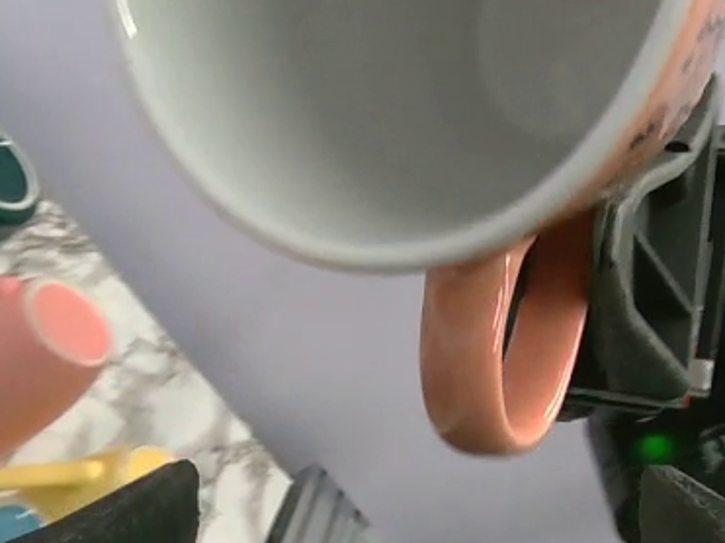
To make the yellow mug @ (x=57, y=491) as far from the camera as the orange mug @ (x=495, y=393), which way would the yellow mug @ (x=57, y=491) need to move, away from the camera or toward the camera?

Toward the camera.

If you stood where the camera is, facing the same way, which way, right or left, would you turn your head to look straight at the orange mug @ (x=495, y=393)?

Right.

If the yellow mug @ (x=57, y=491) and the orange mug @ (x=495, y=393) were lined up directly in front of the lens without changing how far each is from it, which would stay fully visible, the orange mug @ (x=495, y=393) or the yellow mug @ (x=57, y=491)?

The orange mug.

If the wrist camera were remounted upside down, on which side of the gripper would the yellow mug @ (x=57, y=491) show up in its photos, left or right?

Right.

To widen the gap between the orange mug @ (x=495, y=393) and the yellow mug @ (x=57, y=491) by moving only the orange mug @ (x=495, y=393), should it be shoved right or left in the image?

Right.

